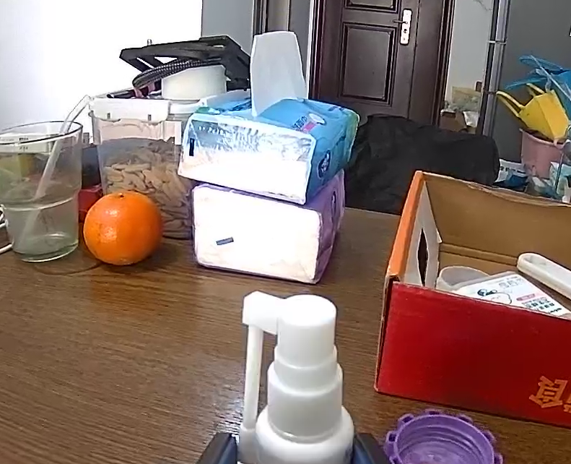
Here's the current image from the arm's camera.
1. Quick one: depth of point (104, 141)?
roughly 45.2 centimetres
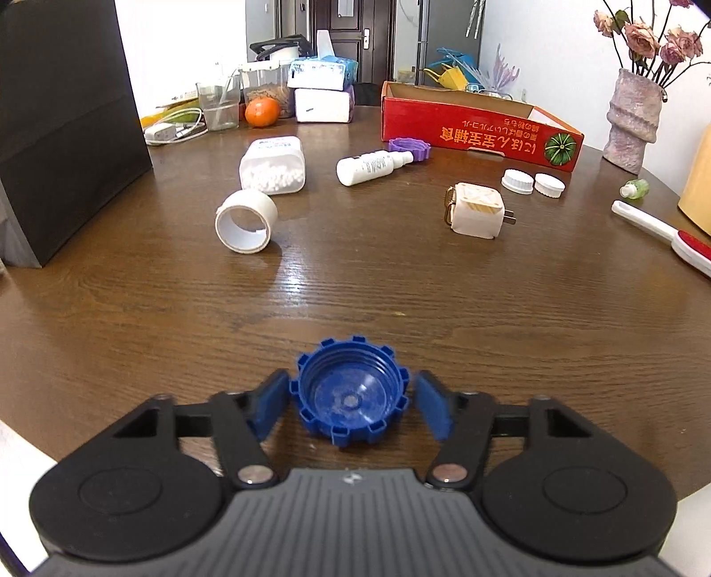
2. Quick one: depth of point (572, 422)?
roughly 7.3 centimetres
